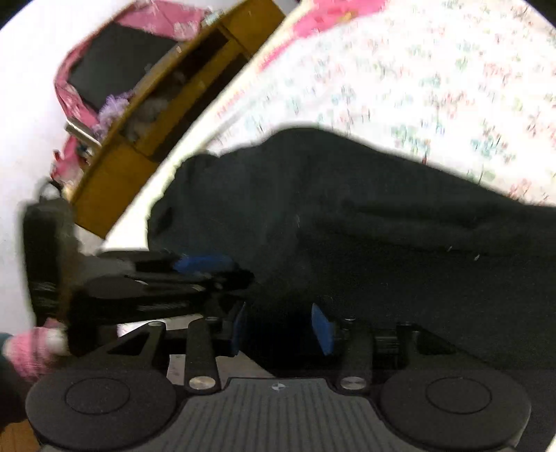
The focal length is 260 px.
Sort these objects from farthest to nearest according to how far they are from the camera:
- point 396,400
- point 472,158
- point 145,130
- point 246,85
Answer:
point 145,130 → point 246,85 → point 472,158 → point 396,400

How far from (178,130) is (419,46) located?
83.0 cm

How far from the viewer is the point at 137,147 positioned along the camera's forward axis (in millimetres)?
765

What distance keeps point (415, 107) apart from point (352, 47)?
23.7 centimetres

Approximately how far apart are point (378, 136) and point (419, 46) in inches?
8.76

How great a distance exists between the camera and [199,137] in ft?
1.649

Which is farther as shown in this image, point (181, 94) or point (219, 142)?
point (181, 94)

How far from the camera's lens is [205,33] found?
2.429 ft

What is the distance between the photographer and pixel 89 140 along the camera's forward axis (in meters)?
0.698

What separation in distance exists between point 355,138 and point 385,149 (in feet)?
0.115

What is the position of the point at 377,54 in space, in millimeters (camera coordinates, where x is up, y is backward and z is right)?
(314, -319, 159)

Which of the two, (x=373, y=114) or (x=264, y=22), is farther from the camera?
(x=264, y=22)

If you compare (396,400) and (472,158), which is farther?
(472,158)

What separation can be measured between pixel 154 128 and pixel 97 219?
15.95 inches

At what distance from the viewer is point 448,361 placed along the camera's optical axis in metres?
0.056

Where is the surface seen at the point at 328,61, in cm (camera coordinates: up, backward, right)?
(33.7, -38.5, 8.8)

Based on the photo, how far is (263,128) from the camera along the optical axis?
0.396 metres

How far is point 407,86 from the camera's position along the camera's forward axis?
263mm

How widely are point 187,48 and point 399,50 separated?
2.747 feet

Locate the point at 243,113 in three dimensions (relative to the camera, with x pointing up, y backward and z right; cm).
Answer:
(25.8, -46.3, -7.7)

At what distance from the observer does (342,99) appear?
1.055ft

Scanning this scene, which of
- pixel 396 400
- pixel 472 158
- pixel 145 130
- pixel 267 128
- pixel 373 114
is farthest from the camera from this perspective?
pixel 145 130

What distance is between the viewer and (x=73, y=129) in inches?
25.12
